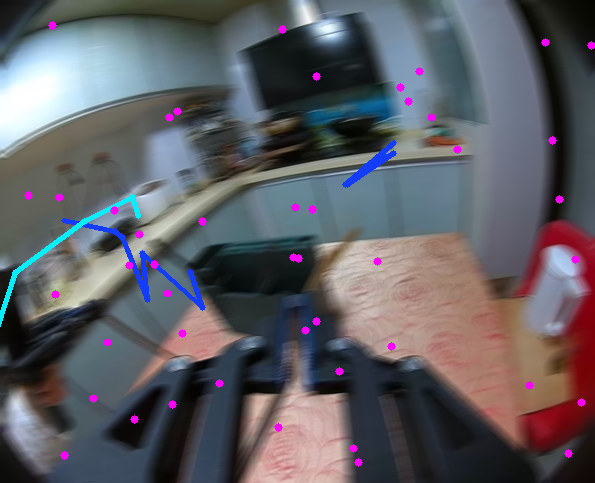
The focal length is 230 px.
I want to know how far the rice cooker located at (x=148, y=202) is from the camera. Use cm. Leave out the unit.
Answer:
101.2
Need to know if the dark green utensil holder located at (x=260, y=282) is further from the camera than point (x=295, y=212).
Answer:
no
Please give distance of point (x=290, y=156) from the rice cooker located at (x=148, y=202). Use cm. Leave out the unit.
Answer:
87.8
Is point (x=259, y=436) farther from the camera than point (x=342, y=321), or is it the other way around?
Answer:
point (x=342, y=321)
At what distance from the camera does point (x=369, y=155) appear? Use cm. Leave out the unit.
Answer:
97.0
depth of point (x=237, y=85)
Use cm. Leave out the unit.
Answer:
144.1
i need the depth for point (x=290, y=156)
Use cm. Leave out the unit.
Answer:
135.5
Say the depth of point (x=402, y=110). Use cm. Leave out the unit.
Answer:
118.9
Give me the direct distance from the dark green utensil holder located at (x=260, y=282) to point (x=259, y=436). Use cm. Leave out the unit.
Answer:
24.0
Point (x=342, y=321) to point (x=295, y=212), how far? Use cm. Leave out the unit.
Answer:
95.0
